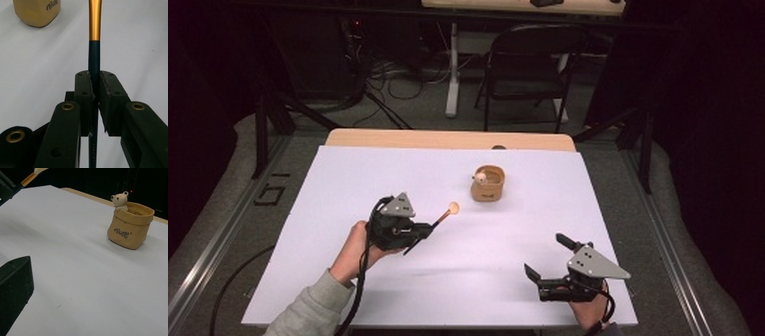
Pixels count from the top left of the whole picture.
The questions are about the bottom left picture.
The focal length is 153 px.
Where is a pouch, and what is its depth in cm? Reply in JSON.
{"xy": [130, 227], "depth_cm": 29.2}
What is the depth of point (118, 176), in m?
1.688
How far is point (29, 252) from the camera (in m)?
0.286
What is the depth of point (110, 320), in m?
0.189
